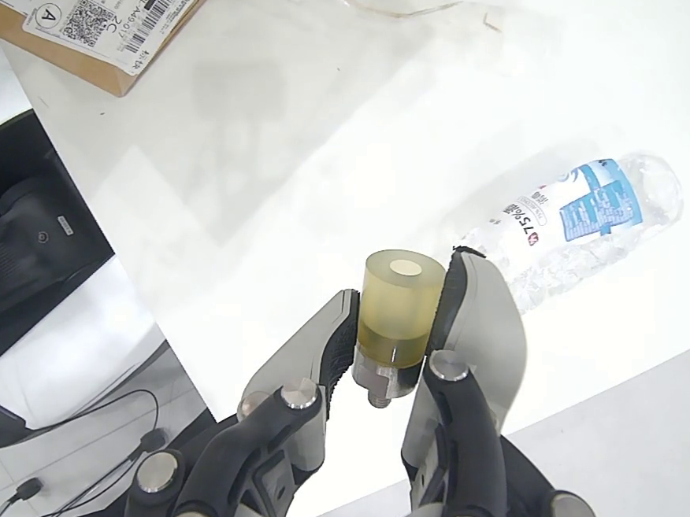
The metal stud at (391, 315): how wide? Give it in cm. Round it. 2 cm
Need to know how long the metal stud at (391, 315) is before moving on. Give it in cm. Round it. 5 cm
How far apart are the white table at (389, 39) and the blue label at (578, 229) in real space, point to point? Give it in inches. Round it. 8 in
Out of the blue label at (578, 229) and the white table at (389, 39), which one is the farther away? The white table
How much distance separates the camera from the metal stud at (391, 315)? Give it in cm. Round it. 11 cm
